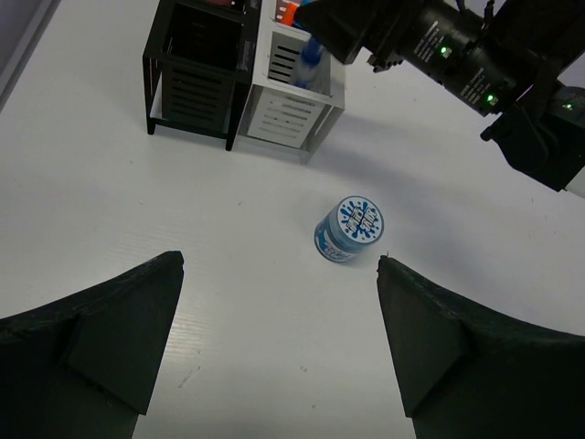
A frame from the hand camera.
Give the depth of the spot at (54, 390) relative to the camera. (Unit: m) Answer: 0.072 metres.
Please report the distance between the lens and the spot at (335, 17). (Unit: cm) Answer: 31.9 centimetres.
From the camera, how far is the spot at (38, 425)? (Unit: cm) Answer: 7.2 centimetres.
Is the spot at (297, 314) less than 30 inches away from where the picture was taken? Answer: Yes.
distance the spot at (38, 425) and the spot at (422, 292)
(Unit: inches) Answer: 3.8 inches.
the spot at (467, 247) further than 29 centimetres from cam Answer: Yes.
